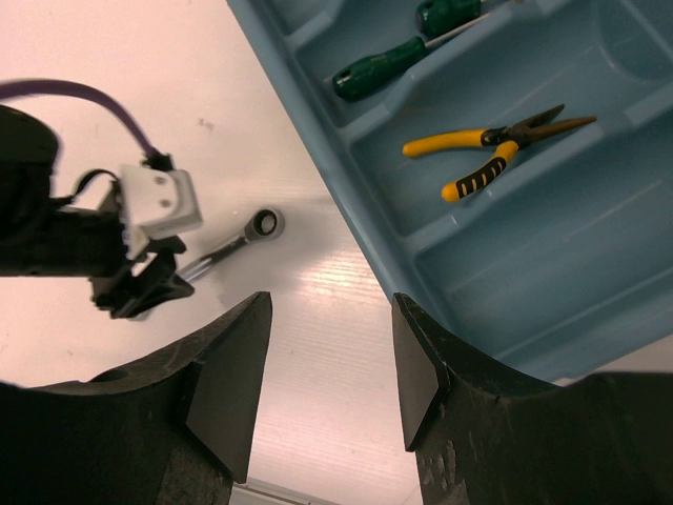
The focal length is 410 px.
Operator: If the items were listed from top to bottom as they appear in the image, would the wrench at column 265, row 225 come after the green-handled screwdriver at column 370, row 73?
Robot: yes
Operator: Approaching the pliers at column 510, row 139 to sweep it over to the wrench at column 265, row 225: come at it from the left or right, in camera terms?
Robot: right
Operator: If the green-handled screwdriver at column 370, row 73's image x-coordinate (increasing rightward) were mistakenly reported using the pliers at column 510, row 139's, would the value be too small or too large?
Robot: too large
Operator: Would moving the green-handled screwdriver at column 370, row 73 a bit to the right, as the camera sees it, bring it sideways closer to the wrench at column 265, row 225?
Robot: no
